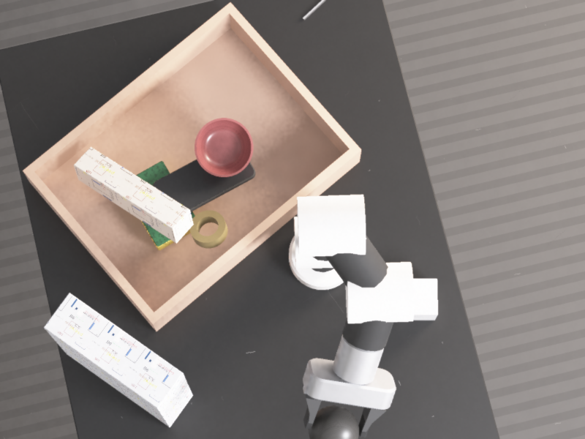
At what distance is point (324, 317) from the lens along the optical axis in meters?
2.741

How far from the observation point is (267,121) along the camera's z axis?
110.23 inches

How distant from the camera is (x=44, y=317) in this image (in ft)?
12.089

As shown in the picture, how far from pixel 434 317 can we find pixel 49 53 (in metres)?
0.714

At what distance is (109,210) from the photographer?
2.770 metres

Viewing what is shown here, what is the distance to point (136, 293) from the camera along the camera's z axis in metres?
2.672

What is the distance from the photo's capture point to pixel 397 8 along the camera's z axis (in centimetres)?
382.1

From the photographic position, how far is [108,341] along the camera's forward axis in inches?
96.89

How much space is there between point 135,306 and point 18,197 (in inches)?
41.89

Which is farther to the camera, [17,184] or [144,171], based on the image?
[17,184]

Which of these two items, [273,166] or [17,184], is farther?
[17,184]

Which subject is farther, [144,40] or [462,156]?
[462,156]

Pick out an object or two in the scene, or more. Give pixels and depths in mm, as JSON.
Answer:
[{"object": "box", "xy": [119, 360], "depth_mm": 2456}]

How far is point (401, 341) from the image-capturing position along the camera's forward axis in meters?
2.735

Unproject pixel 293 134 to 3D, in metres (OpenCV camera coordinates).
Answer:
(0.002, -0.129, 2.796)

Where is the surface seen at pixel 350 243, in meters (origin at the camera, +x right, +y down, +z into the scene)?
(0.071, 0.029, 2.259)

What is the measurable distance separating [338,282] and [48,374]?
3.651ft

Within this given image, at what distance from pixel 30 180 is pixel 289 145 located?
394 millimetres
